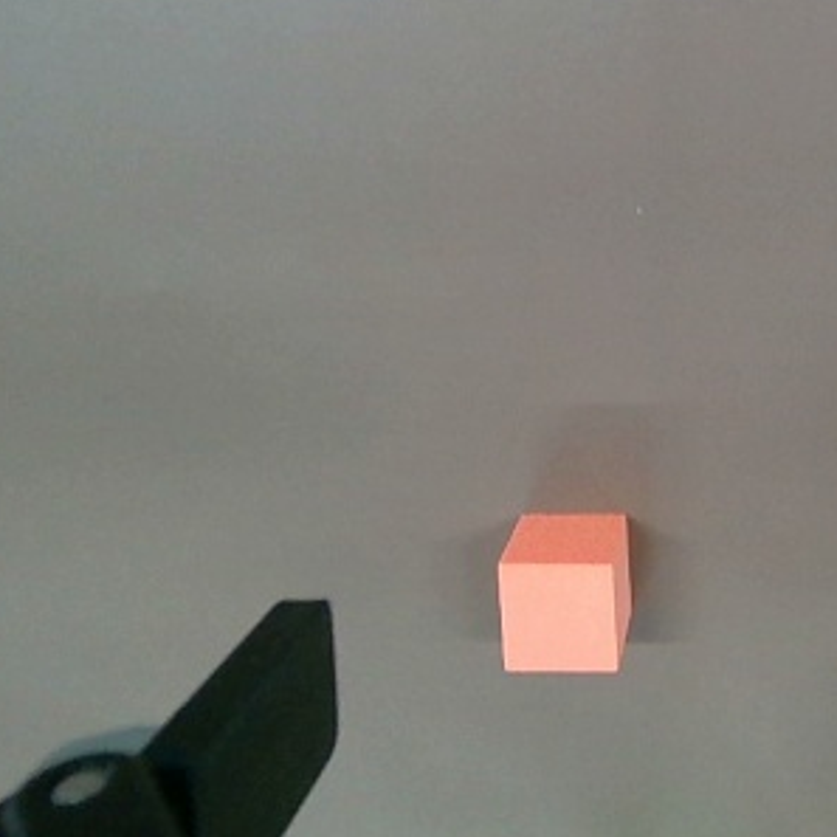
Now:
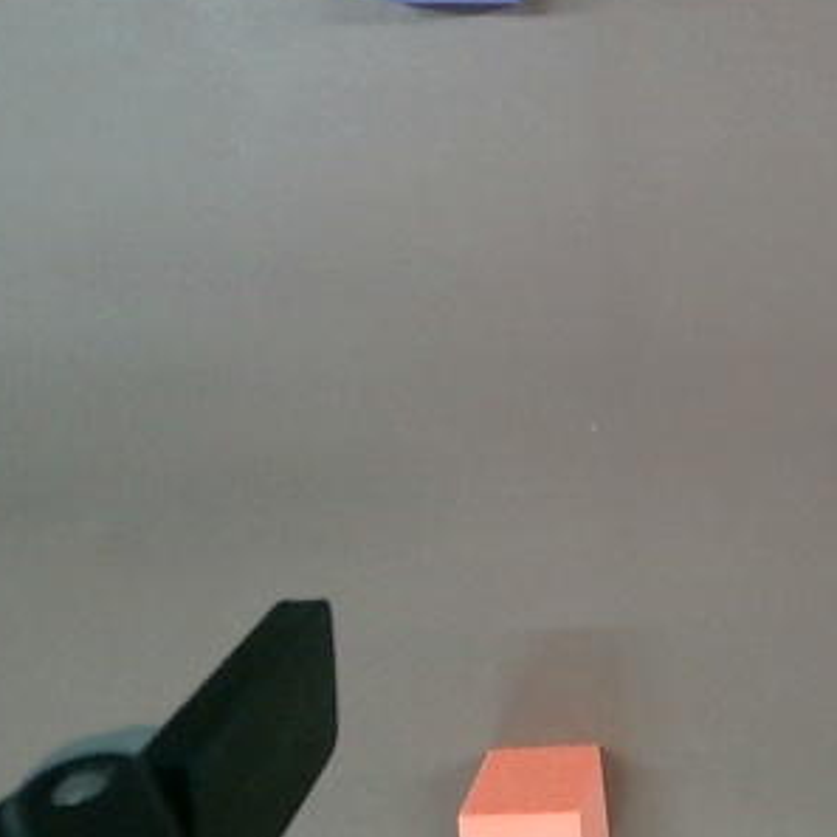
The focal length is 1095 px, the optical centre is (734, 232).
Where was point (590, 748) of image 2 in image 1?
[618, 517]
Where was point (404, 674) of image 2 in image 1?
[444, 440]
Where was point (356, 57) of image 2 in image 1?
out of view
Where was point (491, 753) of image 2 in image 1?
[525, 517]
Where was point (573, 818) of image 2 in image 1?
[605, 570]
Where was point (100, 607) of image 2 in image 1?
[152, 362]
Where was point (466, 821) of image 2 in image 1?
[504, 568]
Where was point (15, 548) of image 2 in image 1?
[70, 301]
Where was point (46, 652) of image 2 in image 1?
[100, 402]
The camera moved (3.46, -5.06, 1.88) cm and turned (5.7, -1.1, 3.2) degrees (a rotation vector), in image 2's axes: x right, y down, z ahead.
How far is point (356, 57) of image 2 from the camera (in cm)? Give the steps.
Same point in image 1: out of view, so can't triangulate
Depth by eye: about 54.2 cm
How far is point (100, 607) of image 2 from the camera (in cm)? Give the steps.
Same point in image 1: (152, 362)
Lens distortion: too large to triangulate
Depth by eye: about 57.8 cm
